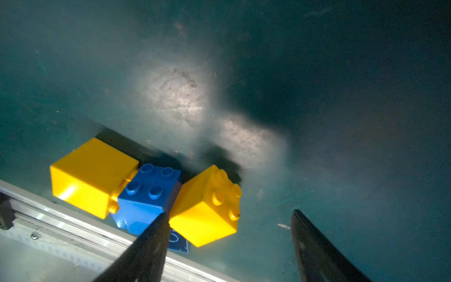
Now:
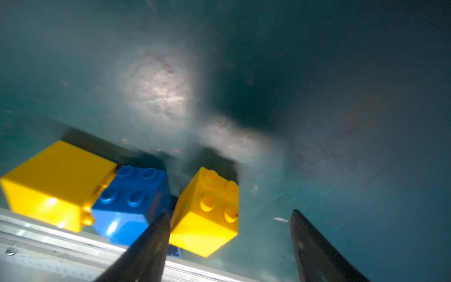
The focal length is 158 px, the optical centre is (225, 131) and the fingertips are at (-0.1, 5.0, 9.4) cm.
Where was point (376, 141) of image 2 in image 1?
[376, 156]
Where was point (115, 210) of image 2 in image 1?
[138, 201]
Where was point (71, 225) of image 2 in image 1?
[98, 211]
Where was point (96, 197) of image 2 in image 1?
[121, 188]
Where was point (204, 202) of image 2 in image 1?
[215, 196]
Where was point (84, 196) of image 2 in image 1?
[112, 186]
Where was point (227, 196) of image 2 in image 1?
[231, 197]
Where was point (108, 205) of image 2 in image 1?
[132, 196]
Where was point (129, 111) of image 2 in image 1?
[155, 117]
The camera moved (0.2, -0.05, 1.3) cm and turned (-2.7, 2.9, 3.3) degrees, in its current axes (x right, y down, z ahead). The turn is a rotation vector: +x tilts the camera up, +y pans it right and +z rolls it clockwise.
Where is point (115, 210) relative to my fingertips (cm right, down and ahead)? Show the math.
In image 1: (138, 201)
Lens distortion: small
Without the rotation = (138, 201) rotated by (2.7, -2.9, -3.3) degrees = (133, 199)
Disparity in x = 133 - 115 = 18 px
Pixels from centre = 133 - 225 = -92 px
Depth = (focal length * move right - pixels from centre * move ahead) / disparity = (158 * 0.2 - (-92) * 1.3) / 18 = (31.6 - (-119.6)) / 18 = 151.2 / 18 = 8.4 cm
Right of the camera ~ -5.9 cm
Down from the camera ~ 4.0 cm
Offset = (right, down, depth) - fingertips = (-5.9, 4.0, 8.4) - (-0.1, 5.0, 9.4) = (-5.8, -1.0, -1.0) cm
Between the fingers? no
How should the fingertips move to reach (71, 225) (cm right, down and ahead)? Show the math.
In image 1: (98, 211)
Lens distortion: small
Without the rotation = (98, 211) rotated by (2.7, -2.9, -3.3) degrees = (92, 212)
Disparity in x = 92 - 71 = 21 px
Pixels from centre = 92 - 225 = -133 px
Depth = (focal length * move right - pixels from centre * move ahead) / disparity = (158 * 0.2 - (-133) * 1.3) / 21 = (31.6 - (-172.9)) / 21 = 204.5 / 21 = 9.7 cm
Right of the camera ~ -9.5 cm
Down from the camera ~ 5.4 cm
Offset = (right, down, depth) - fingertips = (-9.5, 5.4, 9.7) - (-0.1, 5.0, 9.4) = (-9.4, 0.4, 0.3) cm
Between the fingers? no
